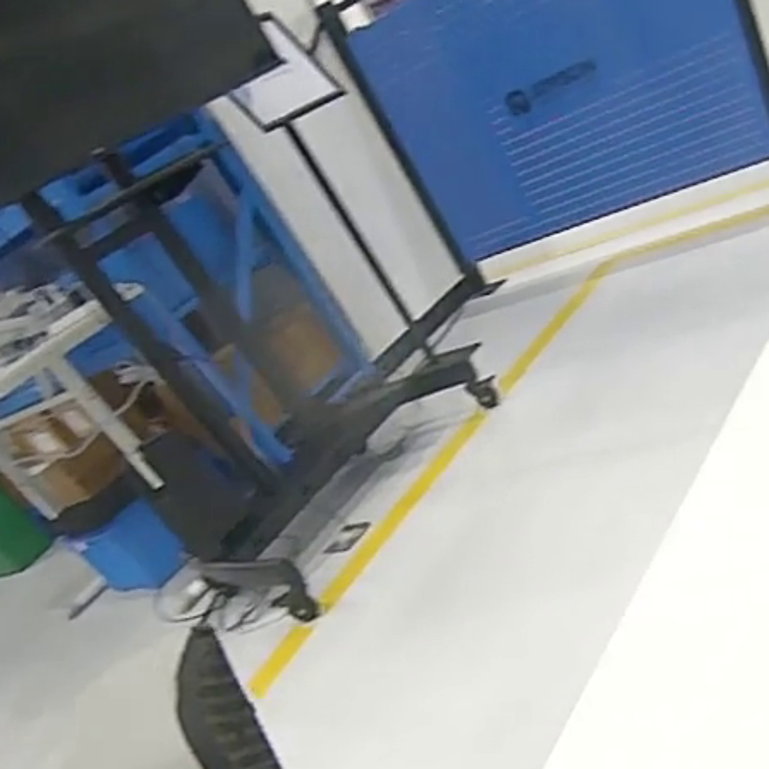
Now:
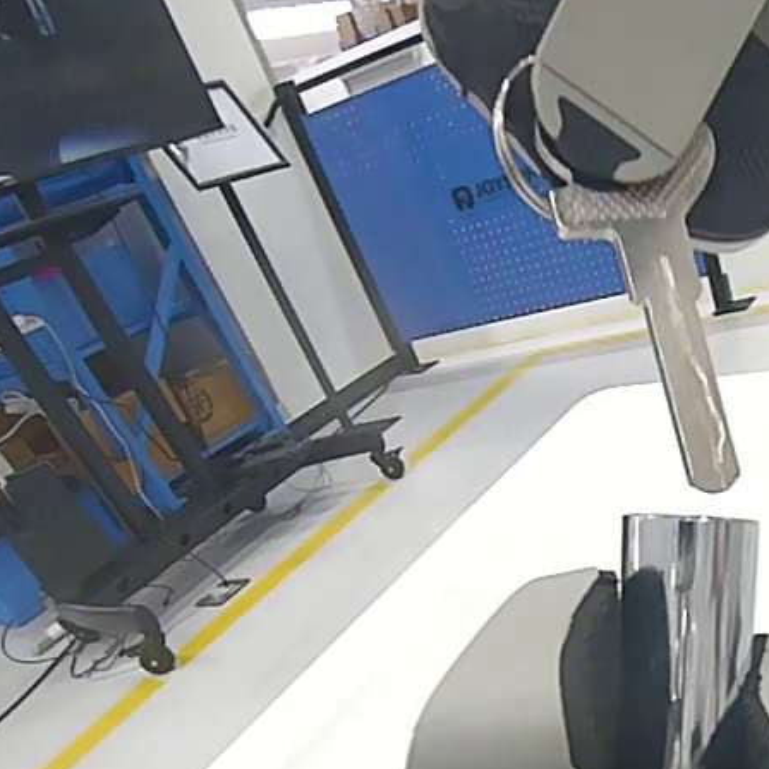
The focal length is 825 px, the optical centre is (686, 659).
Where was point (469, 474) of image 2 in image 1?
[564, 397]
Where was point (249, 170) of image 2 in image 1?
[308, 105]
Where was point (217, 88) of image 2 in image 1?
[266, 21]
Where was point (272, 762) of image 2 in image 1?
[680, 714]
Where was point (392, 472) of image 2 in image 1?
[486, 402]
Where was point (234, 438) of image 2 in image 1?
[327, 381]
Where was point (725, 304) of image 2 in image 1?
out of view
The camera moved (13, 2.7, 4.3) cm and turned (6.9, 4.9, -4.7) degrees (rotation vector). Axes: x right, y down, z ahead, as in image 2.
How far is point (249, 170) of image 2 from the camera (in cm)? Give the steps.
Same point in image 1: (308, 105)
Lens distortion: too large to triangulate
Estimated depth ≈ 257.6 cm
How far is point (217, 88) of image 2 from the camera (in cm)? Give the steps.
Same point in image 1: (266, 21)
Lens distortion: too large to triangulate
Estimated depth ≈ 241.8 cm
